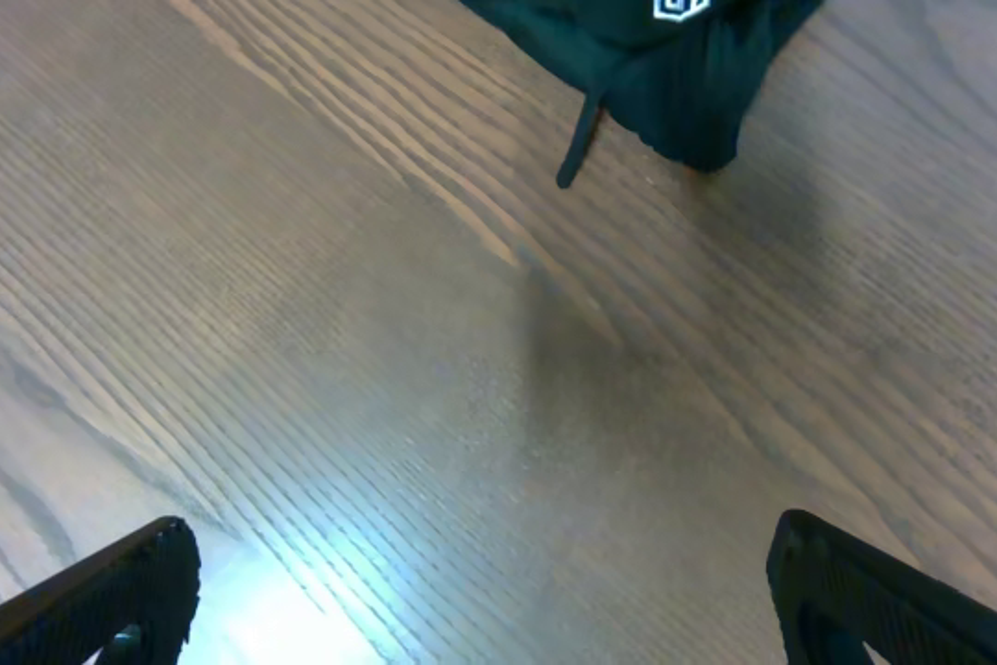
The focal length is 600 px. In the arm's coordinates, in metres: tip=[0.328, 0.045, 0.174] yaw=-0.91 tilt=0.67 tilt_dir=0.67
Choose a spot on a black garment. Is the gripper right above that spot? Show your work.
Black garment: at (663, 65)
Where the gripper would land: (470, 492)
Gap right in the image ≈ 0.082 m
Gap up in the image ≈ 0.181 m
Image right, in the arm's axes = (cos(yaw), sin(yaw)) = (cos(-0.91), sin(-0.91)) = (0.614, -0.790)
Image up, in the arm's axes = (-sin(yaw), cos(yaw)) = (0.790, 0.614)
Move = gap right × image right + gap up × image up = 0.082 × (0.614, -0.790) + 0.181 × (0.790, 0.614) = (0.193, 0.046) m
Goal = tip + move = (0.328, 0.045) + (0.193, 0.046) = (0.521, 0.091) m
Length of the move = √(0.193² + 0.046²) = 0.198 m
Lined up (within 0.02 m)? 0.198 ≥ 0.02, so no
